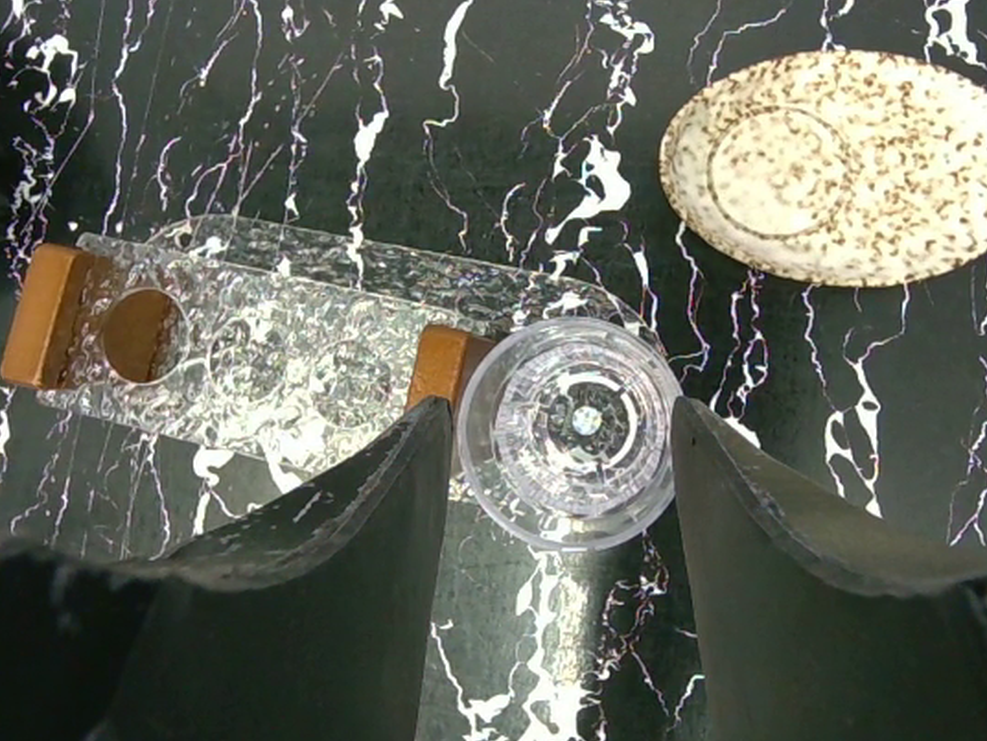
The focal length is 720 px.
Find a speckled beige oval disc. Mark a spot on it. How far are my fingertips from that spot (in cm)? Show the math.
Where the fingertips would meet: at (564, 419), depth ≈ 14.9 cm
Speckled beige oval disc: at (849, 168), depth ≈ 34.6 cm
Forward = object depth - fingertip depth = 34.6 - 14.9 = 19.7 cm
Right of the fingertips ≈ 13.5 cm
Down from the fingertips ≈ -9.5 cm
Total distance = sqrt(forward^2 + right^2 + down^2) = sqrt(19.7^2 + 13.5^2 + (-9.5)^2) = 25.7 cm
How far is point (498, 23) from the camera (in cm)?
37.6
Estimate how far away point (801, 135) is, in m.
0.350
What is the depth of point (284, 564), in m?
0.067
